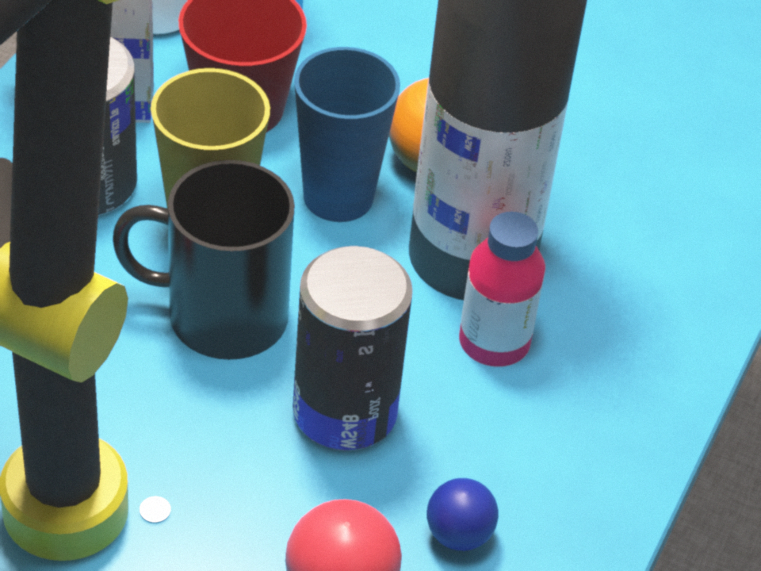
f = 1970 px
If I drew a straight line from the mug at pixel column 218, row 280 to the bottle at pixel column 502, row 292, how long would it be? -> 0.6 feet.
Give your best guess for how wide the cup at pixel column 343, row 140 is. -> 0.2 feet.
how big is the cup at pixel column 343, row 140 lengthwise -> 0.4 feet.
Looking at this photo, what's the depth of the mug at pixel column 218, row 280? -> 4.0 feet.
